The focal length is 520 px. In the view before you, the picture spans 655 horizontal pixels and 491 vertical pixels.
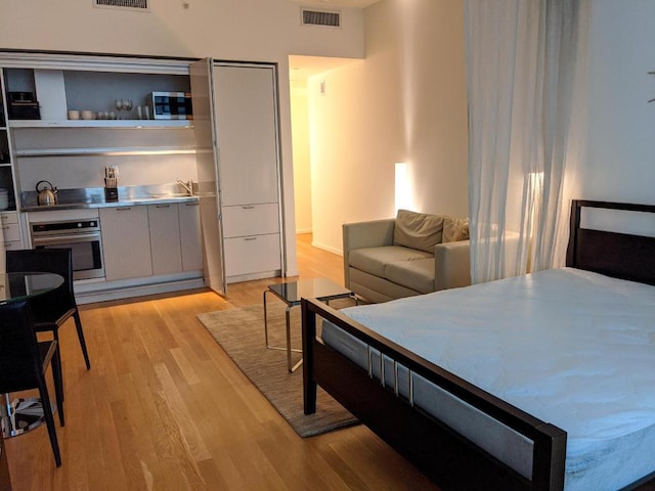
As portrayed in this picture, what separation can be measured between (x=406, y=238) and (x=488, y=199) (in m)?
1.58

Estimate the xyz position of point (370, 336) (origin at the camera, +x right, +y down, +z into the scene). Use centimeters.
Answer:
(18, 37, 212)

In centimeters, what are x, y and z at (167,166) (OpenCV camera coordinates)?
(-174, -86, 568)

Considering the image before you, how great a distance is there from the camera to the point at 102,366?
3.49m

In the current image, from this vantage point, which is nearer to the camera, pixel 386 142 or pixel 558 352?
pixel 558 352

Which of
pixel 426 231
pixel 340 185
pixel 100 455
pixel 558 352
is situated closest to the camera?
pixel 558 352

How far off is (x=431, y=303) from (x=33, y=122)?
3966mm

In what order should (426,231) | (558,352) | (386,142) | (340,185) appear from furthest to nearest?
(340,185), (386,142), (426,231), (558,352)

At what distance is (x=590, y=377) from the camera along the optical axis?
185 centimetres

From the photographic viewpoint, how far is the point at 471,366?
1970 mm

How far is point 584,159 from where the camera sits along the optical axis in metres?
3.58

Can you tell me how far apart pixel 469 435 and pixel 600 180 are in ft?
8.19

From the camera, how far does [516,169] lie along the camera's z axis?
354cm

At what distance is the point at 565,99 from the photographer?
3469mm

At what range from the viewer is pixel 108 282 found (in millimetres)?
5113

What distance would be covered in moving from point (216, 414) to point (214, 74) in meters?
3.53

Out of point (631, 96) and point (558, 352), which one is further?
point (631, 96)

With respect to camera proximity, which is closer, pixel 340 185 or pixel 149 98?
pixel 149 98

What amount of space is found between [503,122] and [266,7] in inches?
127

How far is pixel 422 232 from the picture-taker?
4719 mm

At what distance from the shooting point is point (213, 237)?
5.04 m

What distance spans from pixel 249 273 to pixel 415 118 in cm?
238

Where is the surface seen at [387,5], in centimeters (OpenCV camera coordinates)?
(63, -251, 547)
